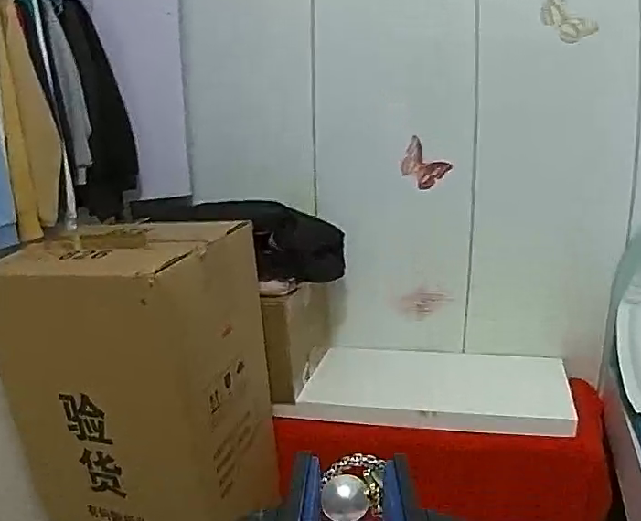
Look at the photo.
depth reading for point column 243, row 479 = 39.8 inches
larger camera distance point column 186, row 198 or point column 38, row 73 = point column 186, row 198
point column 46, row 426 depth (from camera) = 37.3 inches
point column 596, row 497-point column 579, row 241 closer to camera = point column 596, row 497
